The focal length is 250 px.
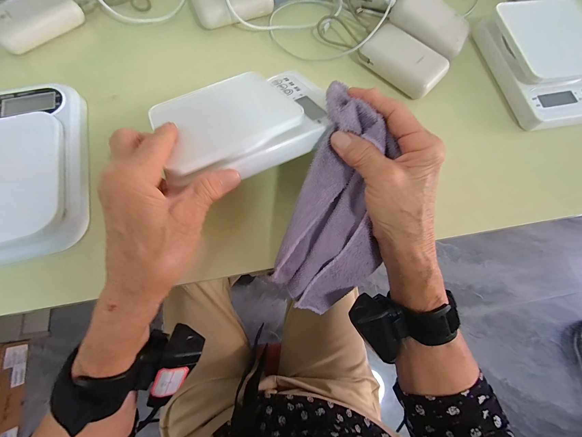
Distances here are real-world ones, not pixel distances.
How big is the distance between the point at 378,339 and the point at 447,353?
0.06 m

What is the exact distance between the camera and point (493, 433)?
0.23m

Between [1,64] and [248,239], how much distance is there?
0.39m

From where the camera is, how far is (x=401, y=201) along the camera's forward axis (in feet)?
0.63

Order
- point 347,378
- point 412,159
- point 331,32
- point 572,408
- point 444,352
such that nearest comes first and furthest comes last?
point 412,159 → point 444,352 → point 331,32 → point 347,378 → point 572,408

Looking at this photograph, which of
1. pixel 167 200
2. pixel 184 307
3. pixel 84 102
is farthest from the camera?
pixel 184 307

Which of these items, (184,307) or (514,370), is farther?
(514,370)

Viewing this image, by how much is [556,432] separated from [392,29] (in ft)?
4.40

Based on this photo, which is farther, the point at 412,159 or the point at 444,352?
the point at 444,352

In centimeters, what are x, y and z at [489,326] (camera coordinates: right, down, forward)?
(73.6, 39.8, 92.9)

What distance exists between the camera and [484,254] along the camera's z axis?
101.5 cm

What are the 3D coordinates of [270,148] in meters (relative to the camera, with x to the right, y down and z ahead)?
(-0.018, -0.063, 0.224)

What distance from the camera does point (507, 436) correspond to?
22.8 centimetres

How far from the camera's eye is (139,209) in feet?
0.52

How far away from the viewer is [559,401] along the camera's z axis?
878 mm

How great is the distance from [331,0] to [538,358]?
130.5 centimetres

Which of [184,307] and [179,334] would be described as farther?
[184,307]

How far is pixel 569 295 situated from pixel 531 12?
3.796 ft

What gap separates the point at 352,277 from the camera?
0.26 metres

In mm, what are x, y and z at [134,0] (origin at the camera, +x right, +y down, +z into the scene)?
(-222, -308, 355)

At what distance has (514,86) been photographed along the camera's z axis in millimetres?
311

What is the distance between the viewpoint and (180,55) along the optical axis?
0.34 metres

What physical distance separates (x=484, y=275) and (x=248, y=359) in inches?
39.31
